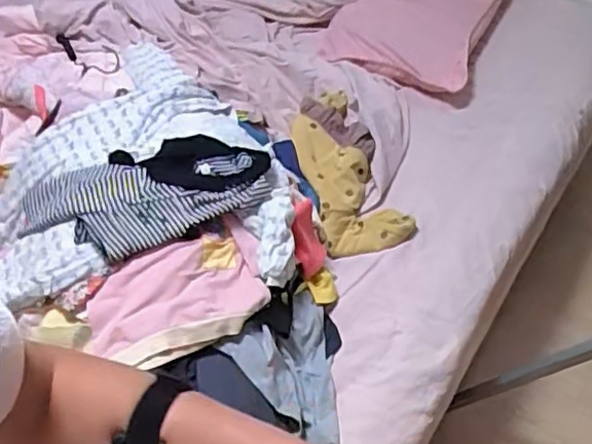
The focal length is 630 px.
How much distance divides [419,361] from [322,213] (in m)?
0.340

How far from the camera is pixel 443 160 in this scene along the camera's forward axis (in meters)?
1.448

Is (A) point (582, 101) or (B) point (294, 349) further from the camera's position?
(A) point (582, 101)

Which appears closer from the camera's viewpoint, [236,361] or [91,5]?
[236,361]

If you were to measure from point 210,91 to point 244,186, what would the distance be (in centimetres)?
25.3

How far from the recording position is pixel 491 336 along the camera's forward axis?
217.3 cm

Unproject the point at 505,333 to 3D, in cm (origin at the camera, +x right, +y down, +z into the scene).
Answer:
(71.9, 38.3, 215.1)

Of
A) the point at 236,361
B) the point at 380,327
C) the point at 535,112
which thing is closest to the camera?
the point at 236,361

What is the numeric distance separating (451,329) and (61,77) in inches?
35.54

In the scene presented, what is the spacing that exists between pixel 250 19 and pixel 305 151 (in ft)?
1.702

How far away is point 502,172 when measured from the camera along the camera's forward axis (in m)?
1.428

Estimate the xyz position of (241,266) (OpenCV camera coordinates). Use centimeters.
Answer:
(-9.1, 7.4, 104.0)

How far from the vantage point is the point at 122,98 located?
109.8 cm

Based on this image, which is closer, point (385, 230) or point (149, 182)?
point (149, 182)

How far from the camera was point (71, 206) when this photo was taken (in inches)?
40.11

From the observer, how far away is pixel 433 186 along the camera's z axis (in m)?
1.396

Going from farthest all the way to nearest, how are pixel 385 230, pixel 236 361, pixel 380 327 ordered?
pixel 385 230 > pixel 380 327 > pixel 236 361

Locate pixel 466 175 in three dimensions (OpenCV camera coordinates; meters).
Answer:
(0.386, -0.106, 1.420)

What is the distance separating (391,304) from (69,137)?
25.75 inches

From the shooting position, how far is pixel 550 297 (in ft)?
6.795

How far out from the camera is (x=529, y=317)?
2106 mm

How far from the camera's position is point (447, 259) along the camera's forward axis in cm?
126.4

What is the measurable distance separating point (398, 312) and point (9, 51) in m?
0.970
